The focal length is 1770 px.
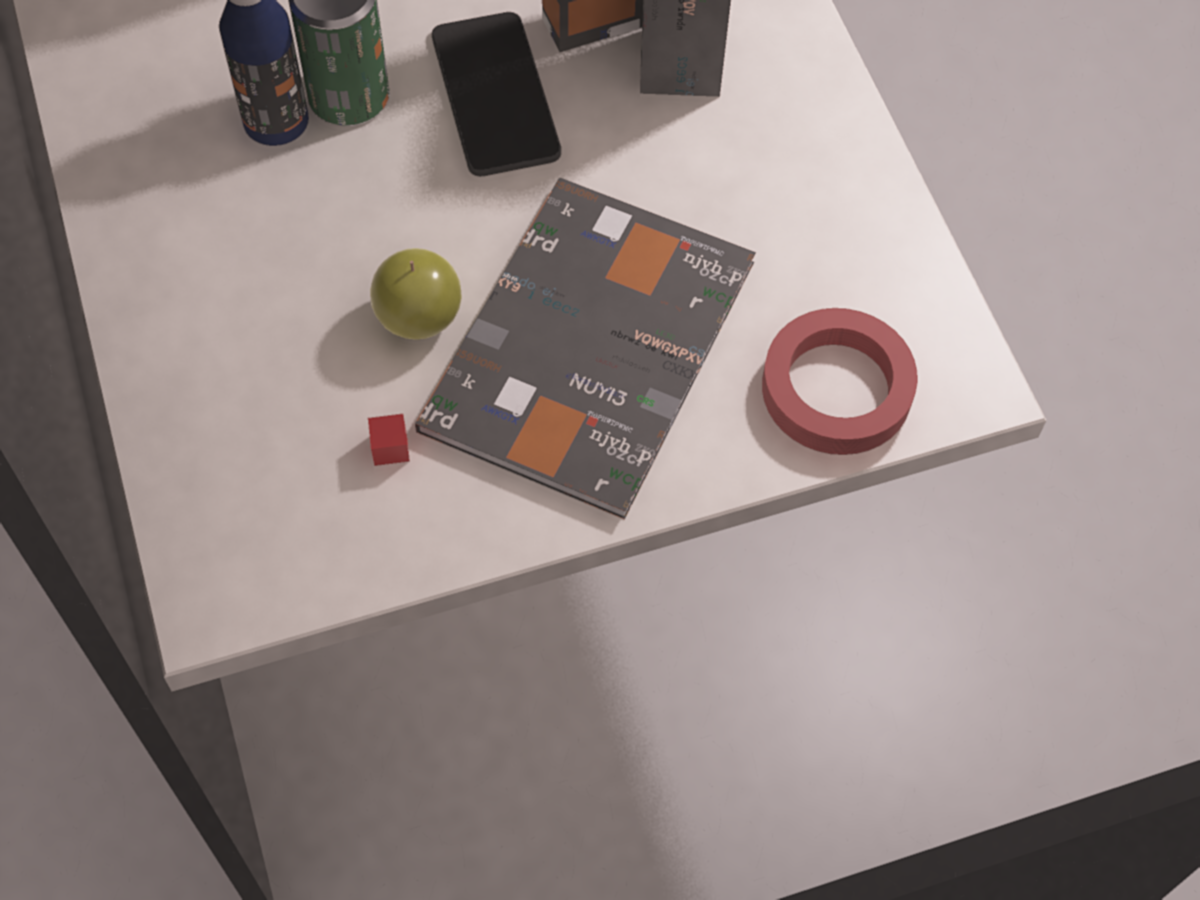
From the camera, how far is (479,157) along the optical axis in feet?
4.581

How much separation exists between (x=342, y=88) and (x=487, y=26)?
15.4cm

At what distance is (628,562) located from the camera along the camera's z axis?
1.915 m

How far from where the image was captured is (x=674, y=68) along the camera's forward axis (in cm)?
141.0

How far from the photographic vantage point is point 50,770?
5.886ft

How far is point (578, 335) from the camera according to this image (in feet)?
4.305

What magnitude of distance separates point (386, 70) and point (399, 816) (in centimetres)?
76.6

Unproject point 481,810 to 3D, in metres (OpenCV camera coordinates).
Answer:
(-0.119, 0.363, 1.782)

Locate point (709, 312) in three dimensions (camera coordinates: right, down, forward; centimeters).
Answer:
(8.2, -10.3, 132.4)

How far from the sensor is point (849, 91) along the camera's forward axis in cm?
144.4

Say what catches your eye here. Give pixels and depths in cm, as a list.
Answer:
- phone [495,94]: 142.7 cm

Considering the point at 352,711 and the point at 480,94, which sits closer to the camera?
the point at 480,94

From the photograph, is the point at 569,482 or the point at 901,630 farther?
the point at 901,630

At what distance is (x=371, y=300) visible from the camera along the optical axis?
1.297m

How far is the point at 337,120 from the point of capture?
1.408m

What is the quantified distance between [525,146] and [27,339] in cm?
46.0

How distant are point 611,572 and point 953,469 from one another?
403mm

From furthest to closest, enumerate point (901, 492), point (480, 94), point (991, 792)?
1. point (901, 492)
2. point (991, 792)
3. point (480, 94)
